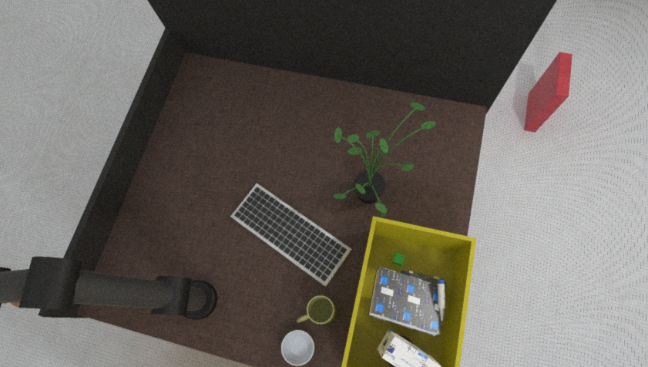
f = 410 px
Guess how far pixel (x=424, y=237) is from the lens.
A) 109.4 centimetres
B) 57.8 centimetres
A
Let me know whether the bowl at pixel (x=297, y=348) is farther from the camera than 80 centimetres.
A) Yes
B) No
A
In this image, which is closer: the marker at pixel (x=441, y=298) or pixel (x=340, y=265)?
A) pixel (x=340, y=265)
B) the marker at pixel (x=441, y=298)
B
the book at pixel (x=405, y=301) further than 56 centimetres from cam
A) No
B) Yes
B
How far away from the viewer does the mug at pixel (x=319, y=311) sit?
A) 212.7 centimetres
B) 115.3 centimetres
B
